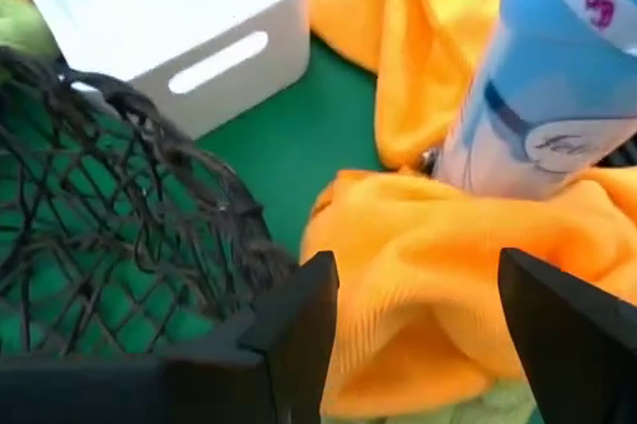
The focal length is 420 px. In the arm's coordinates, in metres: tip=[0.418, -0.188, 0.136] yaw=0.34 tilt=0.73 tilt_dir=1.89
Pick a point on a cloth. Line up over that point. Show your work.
Cloth: at (416, 235)
Where the gripper would land: (405, 295)
Error right in the picture ≈ 0.005 m
Error up in the picture ≈ 0.023 m
Picture right, in the arm's axes = (cos(yaw), sin(yaw)) = (cos(0.34), sin(0.34)) = (0.943, 0.333)
Picture up, in the arm's axes = (-sin(yaw), cos(yaw)) = (-0.333, 0.943)
Move = error right * picture right + error up * picture up = 0.005 * (0.943, 0.333) + 0.023 * (-0.333, 0.943) = (-0.003, 0.023) m
Target = tip + move = (0.418, -0.188) + (-0.003, 0.023) = (0.415, -0.165) m
Distance to move = sqrt((-0.003)^2 + 0.023^2) = 0.023 m
Lined up already (within 0.02 m)? 0.023 >= 0.02, so no
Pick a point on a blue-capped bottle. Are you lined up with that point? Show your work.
Blue-capped bottle: at (608, 42)
Where the gripper would land: (405, 295)
Error right in the picture ≈ 0.042 m
Error up in the picture ≈ 0.048 m
Picture right, in the arm's axes = (cos(yaw), sin(yaw)) = (cos(0.34), sin(0.34)) = (0.943, 0.333)
Picture up, in the arm's axes = (-sin(yaw), cos(yaw)) = (-0.333, 0.943)
Move = error right * picture right + error up * picture up = 0.042 * (0.943, 0.333) + 0.048 * (-0.333, 0.943) = (0.024, 0.059) m
Target = tip + move = (0.418, -0.188) + (0.024, 0.059) = (0.442, -0.129) m
Distance to move = sqrt(0.024^2 + 0.059^2) = 0.064 m
Lined up (within 0.02 m)? 0.064 >= 0.02, so no
